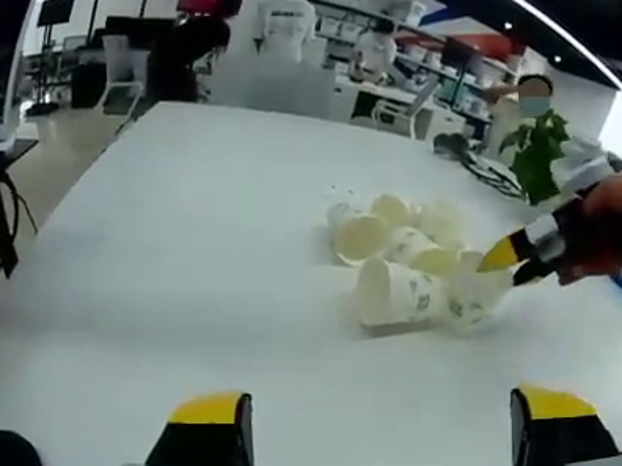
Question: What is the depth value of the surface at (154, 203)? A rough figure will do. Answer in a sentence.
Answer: The range from the camera to the surface at (154, 203) is 19 inches.

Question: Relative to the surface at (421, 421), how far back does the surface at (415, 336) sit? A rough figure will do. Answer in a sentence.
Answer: The distance from the camera to the surface at (415, 336) exceeds that to the surface at (421, 421) by 4 inches.

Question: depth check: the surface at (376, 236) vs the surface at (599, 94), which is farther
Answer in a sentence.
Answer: Of the two, the surface at (376, 236) and the surface at (599, 94), the farther is the surface at (599, 94).

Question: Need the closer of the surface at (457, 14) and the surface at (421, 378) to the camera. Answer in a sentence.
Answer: In the comparison between the surface at (457, 14) and the surface at (421, 378), the closer to the camera is the surface at (421, 378).

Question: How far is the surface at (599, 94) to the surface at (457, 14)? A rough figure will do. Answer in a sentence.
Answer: The 3D distance between the surface at (599, 94) and the surface at (457, 14) comes to 117 inches.

